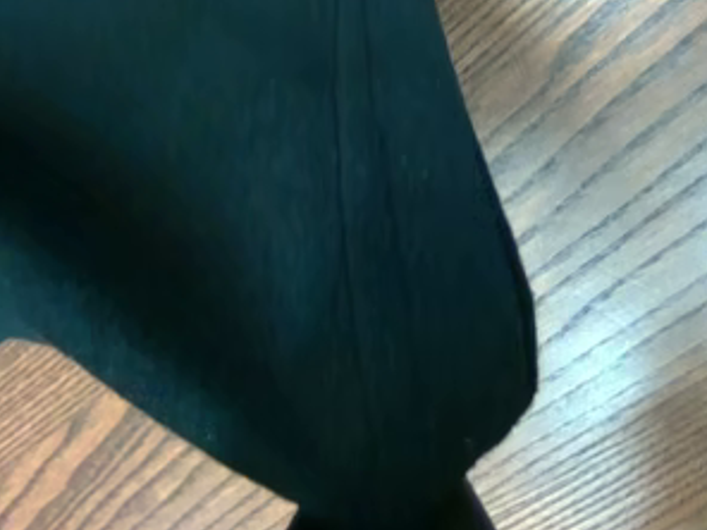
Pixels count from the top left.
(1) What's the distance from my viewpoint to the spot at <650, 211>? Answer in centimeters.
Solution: 21.2 centimeters
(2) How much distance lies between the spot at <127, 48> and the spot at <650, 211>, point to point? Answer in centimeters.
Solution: 15.8 centimeters
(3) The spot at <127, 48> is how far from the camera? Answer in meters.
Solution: 0.228 meters
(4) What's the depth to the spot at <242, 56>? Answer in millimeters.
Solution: 218 millimeters
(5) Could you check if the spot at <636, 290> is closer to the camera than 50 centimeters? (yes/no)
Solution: yes
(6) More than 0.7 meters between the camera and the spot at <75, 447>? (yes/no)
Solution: no
